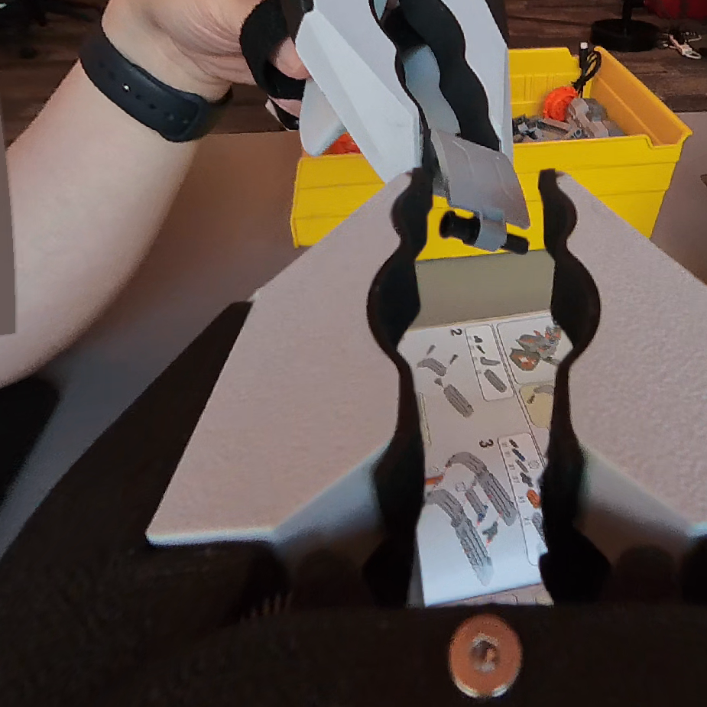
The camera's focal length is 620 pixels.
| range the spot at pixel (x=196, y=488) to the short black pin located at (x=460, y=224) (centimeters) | 8.9 |
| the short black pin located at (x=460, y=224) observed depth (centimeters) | 14.3 |
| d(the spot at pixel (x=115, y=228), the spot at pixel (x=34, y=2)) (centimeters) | 380.4 |
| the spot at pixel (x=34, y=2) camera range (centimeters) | 334.1 |
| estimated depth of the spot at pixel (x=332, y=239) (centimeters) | 11.0 |
